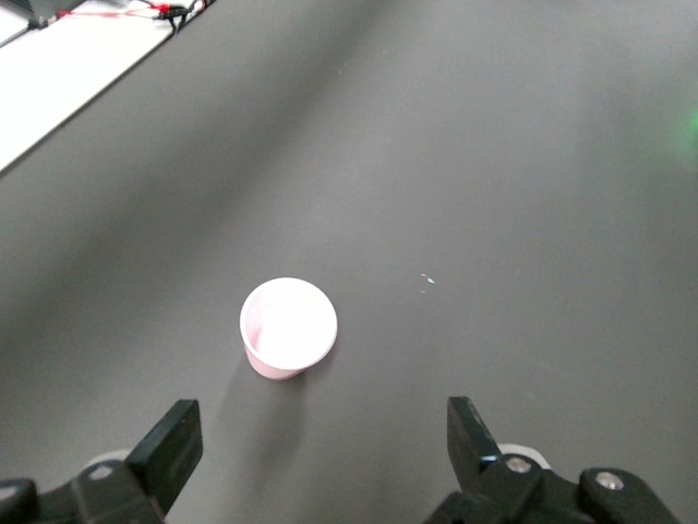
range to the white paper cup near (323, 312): 0.36 metres
